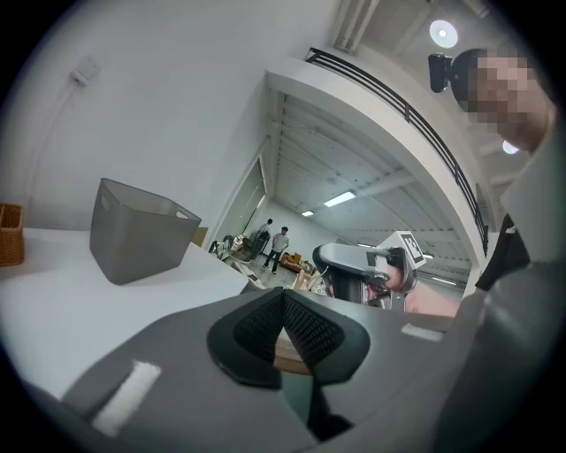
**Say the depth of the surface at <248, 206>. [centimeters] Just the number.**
391.7

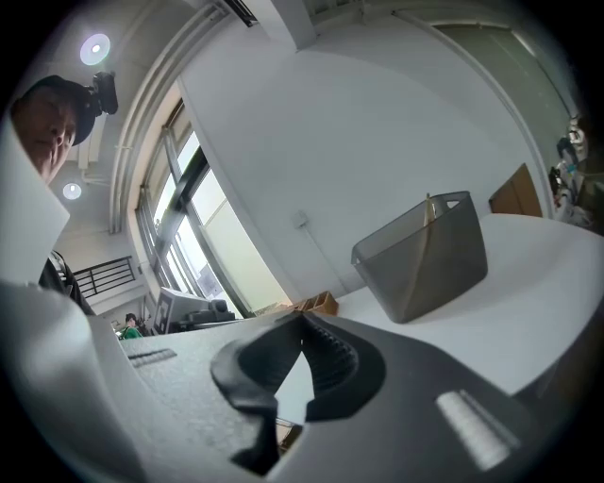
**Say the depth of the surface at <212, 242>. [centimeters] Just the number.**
161.5

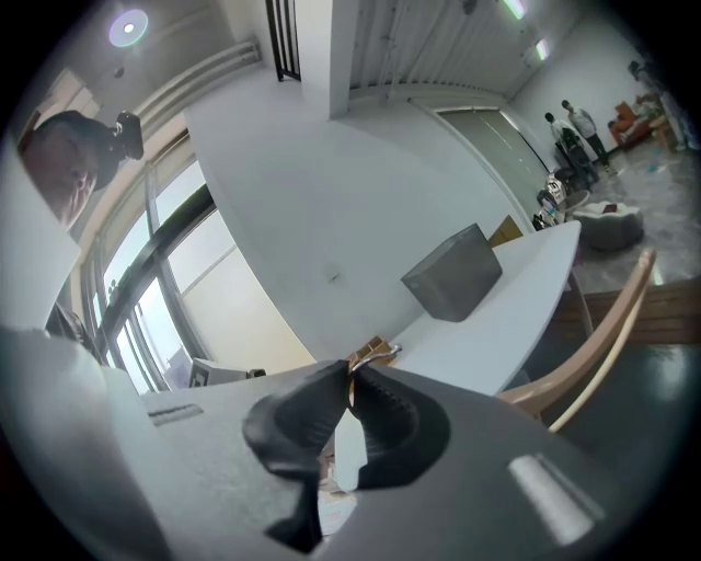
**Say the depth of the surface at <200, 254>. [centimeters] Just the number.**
121.8

